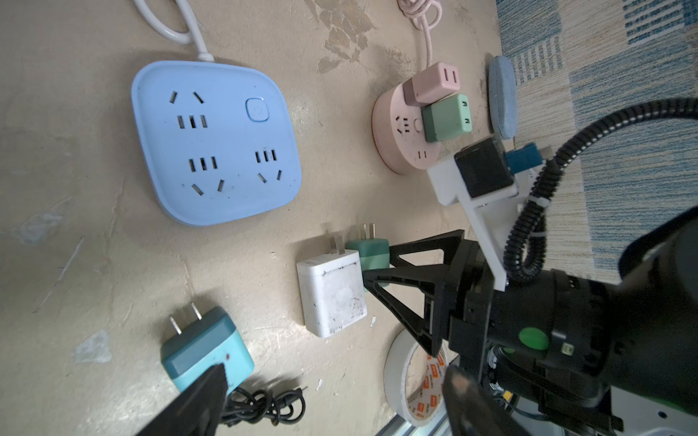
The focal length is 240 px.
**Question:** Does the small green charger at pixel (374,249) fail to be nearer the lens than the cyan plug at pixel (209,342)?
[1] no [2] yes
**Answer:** 2

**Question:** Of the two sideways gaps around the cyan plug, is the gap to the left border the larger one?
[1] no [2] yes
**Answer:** 1

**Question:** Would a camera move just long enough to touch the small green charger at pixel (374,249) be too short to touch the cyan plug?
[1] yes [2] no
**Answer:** 2

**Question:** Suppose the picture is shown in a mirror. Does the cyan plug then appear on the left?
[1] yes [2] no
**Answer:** 2

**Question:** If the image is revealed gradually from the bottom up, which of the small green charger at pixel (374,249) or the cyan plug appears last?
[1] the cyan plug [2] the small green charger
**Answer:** 2

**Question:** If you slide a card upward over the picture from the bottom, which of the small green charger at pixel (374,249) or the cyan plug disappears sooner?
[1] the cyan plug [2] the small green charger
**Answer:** 1

